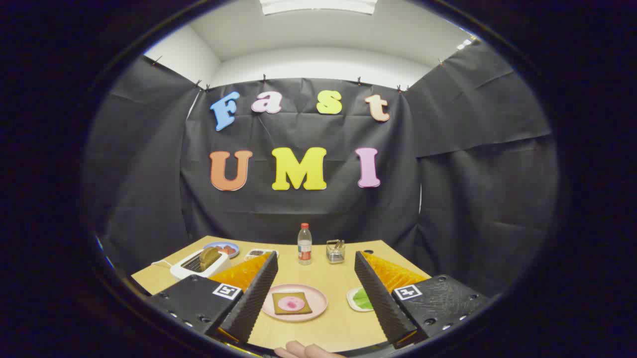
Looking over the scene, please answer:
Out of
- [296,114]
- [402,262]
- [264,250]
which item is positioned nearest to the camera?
[402,262]

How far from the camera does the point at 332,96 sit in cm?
108.0

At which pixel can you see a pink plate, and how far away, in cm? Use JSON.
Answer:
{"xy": [316, 294], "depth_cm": 37.9}

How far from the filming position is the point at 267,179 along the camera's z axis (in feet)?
3.283

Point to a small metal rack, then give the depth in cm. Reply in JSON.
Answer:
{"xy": [335, 251], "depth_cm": 65.8}

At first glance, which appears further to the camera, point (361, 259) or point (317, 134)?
point (317, 134)

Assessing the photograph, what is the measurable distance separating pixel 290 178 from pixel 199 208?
72.7 cm

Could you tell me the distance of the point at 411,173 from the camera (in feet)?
3.436

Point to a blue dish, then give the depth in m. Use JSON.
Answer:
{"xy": [222, 247], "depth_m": 0.668}

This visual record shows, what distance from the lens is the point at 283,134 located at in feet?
3.371

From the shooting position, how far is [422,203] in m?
1.006

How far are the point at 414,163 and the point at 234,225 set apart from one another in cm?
138.4

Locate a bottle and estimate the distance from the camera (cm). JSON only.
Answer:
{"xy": [304, 244], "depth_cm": 62.8}

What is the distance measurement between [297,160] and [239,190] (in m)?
0.452

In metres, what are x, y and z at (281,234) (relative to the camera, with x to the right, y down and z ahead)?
(-0.273, 0.392, 0.980)

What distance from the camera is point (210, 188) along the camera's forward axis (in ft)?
2.995

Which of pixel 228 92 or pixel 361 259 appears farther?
pixel 228 92

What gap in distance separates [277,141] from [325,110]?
0.441 m

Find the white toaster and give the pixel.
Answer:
(183, 272)

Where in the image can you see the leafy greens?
(363, 300)

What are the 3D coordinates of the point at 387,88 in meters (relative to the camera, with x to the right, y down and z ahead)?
(0.585, -0.975, 1.112)

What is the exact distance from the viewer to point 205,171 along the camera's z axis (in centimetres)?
91.1

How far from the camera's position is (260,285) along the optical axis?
81 mm
